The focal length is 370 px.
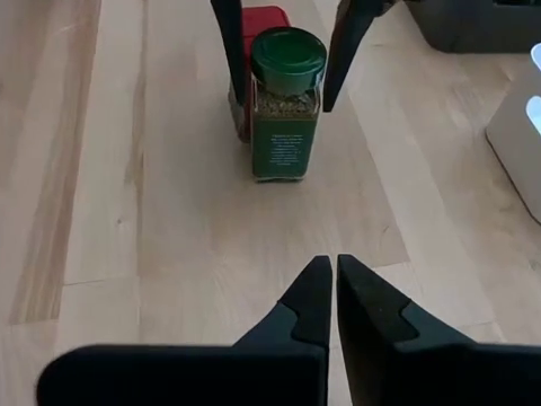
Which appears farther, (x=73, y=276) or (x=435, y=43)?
(x=435, y=43)

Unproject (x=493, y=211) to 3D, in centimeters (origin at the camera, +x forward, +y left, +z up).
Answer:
(28.8, -18.4, -0.7)

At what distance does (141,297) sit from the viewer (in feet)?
0.783

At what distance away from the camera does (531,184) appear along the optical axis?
0.281 m

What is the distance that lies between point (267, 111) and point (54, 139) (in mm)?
185

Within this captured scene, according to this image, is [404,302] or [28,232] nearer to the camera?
[404,302]

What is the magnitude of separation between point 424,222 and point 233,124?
0.586 ft

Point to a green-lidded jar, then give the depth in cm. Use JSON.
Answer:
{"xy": [285, 104], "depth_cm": 22.1}

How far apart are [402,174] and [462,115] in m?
0.106

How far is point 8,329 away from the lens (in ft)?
0.738

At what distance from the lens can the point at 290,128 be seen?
0.239 metres

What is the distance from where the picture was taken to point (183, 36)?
0.379 meters

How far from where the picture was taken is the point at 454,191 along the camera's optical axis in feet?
0.974

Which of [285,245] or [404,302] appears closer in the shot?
[404,302]

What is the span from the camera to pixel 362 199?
0.287m

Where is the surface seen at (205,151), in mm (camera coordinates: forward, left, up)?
(303, 52, 42)

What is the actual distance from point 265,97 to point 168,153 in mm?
114

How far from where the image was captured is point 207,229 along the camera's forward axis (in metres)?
0.266
